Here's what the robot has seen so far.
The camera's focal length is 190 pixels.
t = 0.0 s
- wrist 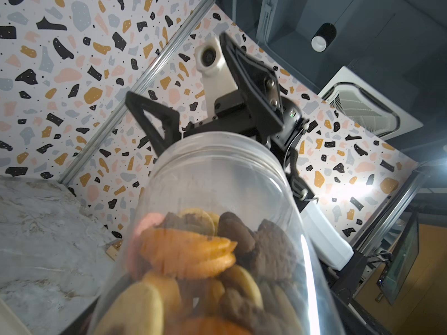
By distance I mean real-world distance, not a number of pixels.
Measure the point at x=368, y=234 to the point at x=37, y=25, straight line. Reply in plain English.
Best guess: 110.6 cm.

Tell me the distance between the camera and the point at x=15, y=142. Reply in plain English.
Approximately 51.4 cm.

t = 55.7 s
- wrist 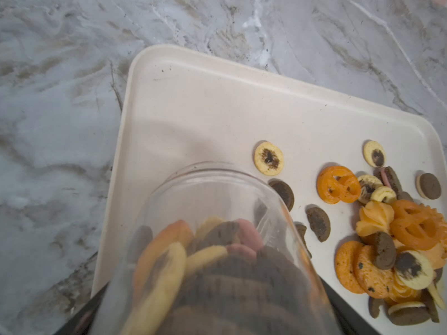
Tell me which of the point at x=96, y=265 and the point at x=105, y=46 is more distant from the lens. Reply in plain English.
The point at x=105, y=46 is more distant.

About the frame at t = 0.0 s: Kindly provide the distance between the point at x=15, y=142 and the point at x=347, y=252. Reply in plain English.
The distance is about 87.3 cm.

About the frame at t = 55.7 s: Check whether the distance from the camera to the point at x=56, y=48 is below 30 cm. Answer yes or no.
yes

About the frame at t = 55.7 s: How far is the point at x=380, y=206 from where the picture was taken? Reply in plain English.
Looks like 18.5 cm.

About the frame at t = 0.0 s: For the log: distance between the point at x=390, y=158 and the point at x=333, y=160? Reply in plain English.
approx 22.4 cm

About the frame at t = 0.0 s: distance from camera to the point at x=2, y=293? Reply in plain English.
Estimated at 30.5 cm.

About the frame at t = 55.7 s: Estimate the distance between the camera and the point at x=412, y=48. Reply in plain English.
Maybe 32.2 cm.

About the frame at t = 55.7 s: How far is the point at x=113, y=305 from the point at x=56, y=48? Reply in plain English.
Straight line: 18.1 cm.

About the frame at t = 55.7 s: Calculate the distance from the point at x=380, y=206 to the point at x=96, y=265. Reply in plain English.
It's about 24.2 cm.

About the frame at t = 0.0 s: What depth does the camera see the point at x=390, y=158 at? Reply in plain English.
The camera is 76.3 cm from the point at x=390, y=158.

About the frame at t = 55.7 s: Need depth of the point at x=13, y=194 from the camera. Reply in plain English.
I'd say 11.7 cm.

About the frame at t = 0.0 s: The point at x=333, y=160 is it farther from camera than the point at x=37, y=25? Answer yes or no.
yes

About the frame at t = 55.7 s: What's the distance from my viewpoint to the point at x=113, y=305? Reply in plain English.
It's about 6.9 cm away.

